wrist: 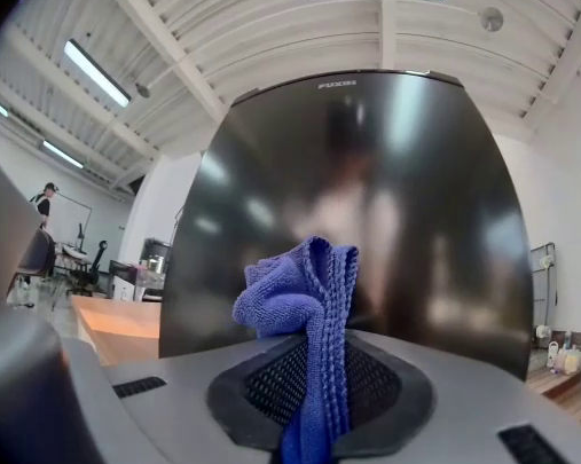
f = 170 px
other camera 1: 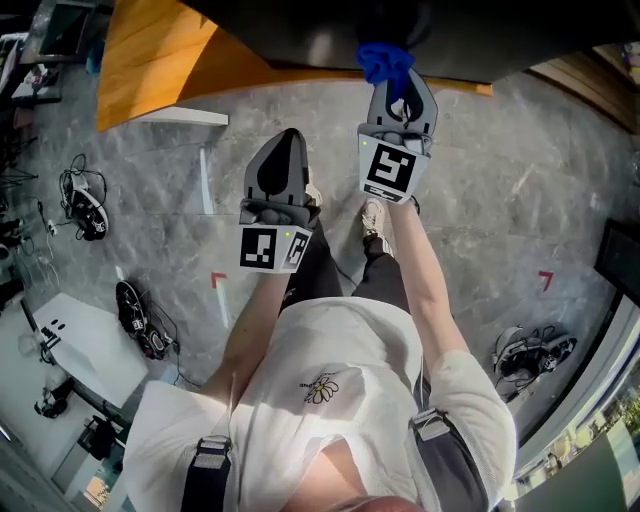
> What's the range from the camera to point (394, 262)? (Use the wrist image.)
about 11.1cm
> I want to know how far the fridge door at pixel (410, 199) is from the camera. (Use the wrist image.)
about 11.9cm
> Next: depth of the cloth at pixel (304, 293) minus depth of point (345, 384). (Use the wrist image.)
about 3.4cm
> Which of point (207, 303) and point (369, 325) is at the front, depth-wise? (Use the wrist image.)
point (369, 325)
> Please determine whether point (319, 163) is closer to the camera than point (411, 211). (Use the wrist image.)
no
